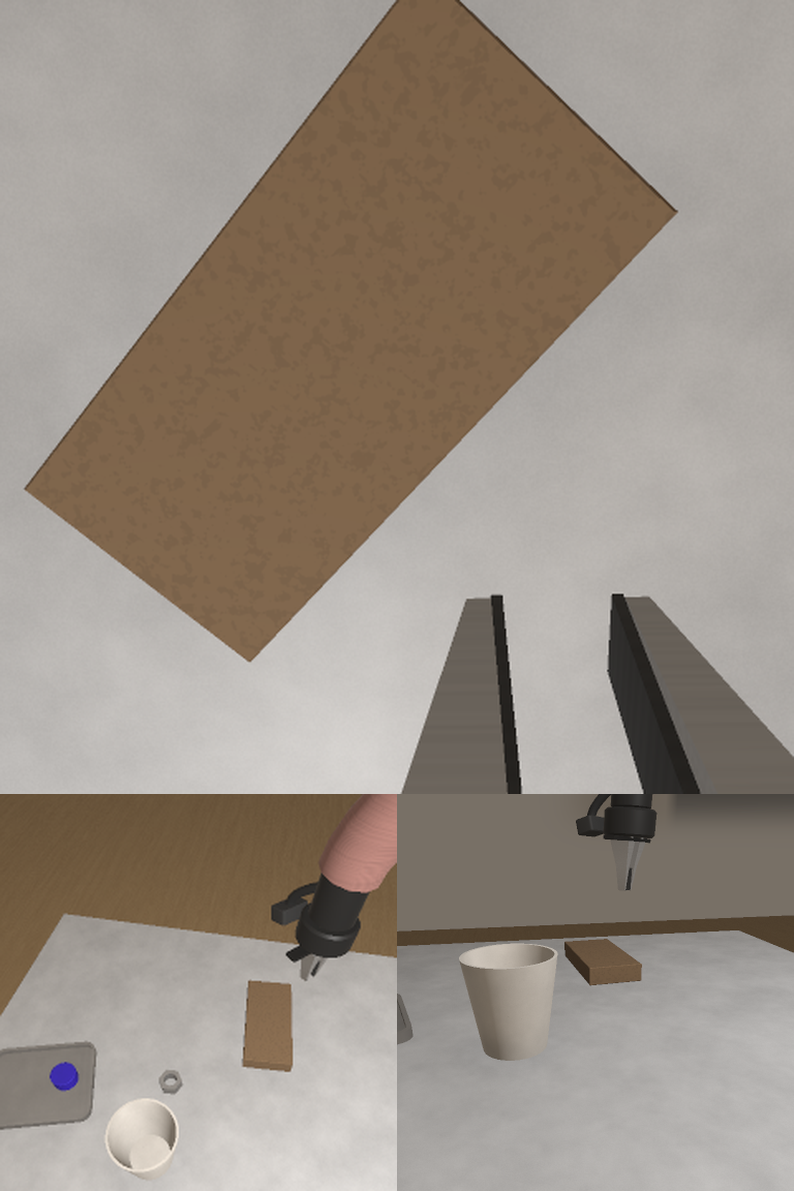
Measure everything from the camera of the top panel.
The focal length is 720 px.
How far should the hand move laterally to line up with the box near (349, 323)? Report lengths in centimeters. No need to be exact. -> Looks like 4 centimeters left.
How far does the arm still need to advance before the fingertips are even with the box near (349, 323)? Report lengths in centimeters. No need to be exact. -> 9 centimeters ahead.
